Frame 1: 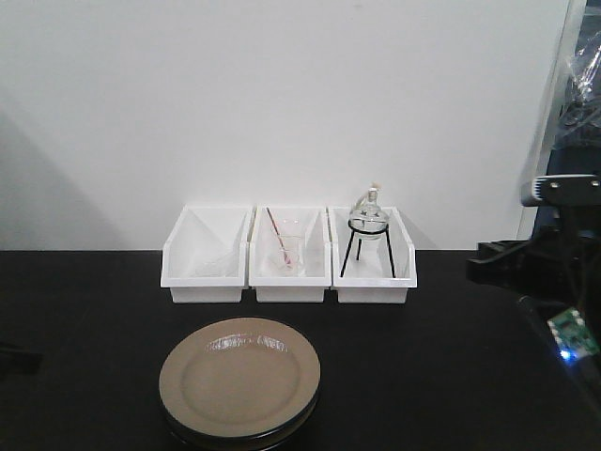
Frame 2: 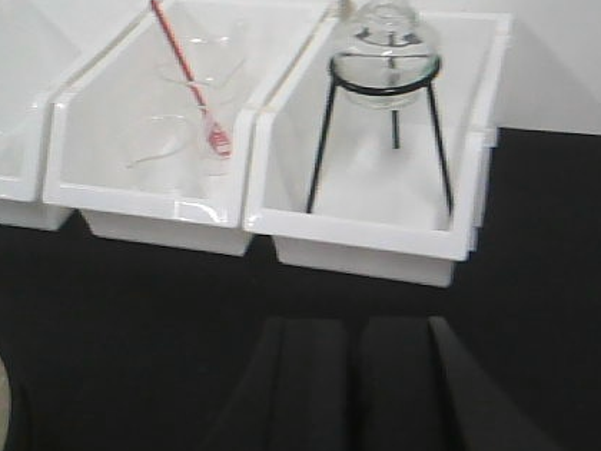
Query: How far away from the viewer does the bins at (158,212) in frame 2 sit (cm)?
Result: 51.2
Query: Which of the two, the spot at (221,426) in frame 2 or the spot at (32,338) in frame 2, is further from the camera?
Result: spot at (32,338) in frame 2
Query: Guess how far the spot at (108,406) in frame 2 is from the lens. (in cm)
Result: 46.5
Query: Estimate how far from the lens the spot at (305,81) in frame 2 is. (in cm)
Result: 52.7
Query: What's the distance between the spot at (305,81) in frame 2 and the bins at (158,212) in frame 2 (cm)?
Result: 14.4
